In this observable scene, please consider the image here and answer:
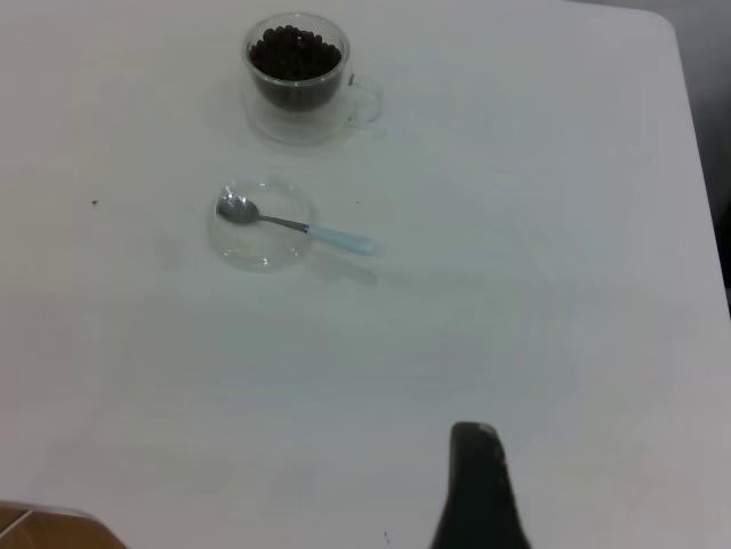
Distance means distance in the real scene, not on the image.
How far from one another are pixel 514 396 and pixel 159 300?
0.890 ft

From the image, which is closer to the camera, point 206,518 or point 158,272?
point 206,518

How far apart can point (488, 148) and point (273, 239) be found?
21.0cm

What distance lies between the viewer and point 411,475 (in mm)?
464

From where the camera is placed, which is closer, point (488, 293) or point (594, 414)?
point (594, 414)

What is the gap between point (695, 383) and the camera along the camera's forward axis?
0.506m

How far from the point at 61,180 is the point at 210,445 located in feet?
0.878

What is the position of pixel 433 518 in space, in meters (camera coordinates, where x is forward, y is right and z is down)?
(0.450, 0.047, 0.153)

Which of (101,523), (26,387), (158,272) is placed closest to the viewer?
(101,523)

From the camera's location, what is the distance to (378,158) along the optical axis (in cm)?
60.7

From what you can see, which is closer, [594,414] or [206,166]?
[594,414]

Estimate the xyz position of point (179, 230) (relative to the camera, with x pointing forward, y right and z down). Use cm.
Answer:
(55.9, -14.4, -4.0)

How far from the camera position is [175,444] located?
46.8 cm

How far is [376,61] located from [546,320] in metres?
0.307

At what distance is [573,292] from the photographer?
54.3 cm

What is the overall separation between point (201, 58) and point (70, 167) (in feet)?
0.545

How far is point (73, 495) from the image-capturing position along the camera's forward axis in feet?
1.472

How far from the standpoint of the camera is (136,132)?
2.004 feet

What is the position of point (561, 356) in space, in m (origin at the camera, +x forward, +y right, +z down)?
(0.513, 0.148, 0.055)

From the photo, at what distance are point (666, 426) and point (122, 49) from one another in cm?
57.0

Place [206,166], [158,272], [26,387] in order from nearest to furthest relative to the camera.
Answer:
1. [26,387]
2. [158,272]
3. [206,166]

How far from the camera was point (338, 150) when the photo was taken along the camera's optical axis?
61.0 centimetres

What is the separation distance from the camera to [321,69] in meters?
0.579
